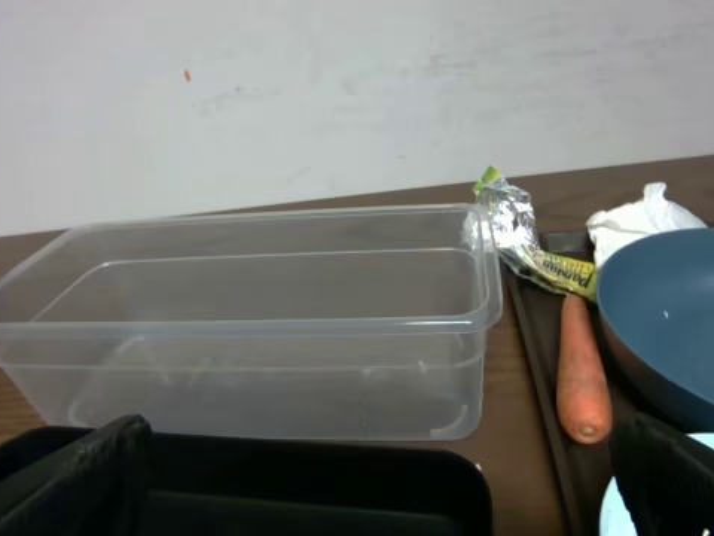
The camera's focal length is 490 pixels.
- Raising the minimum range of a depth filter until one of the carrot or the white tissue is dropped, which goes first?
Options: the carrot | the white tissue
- the carrot
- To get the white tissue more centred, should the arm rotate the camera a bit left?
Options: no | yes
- no
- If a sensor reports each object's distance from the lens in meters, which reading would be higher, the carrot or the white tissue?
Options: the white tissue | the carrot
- the white tissue
